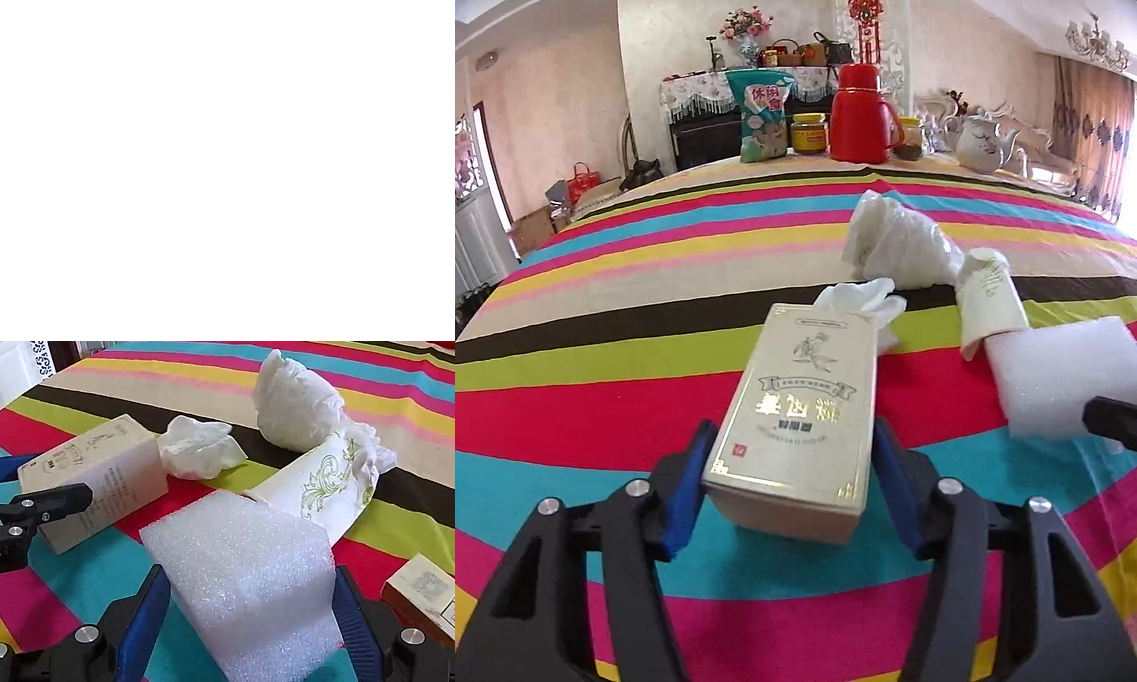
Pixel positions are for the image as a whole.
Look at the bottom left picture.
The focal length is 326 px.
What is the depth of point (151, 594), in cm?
9.7
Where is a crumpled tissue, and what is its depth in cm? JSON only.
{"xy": [200, 455], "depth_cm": 23.5}
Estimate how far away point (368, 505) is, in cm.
21.4
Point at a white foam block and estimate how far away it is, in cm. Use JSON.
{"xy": [248, 592], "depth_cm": 10.5}
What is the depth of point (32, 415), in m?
0.40
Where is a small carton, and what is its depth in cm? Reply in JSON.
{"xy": [443, 607], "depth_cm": 13.3}
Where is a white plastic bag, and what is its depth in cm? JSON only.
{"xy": [295, 407], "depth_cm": 24.1}
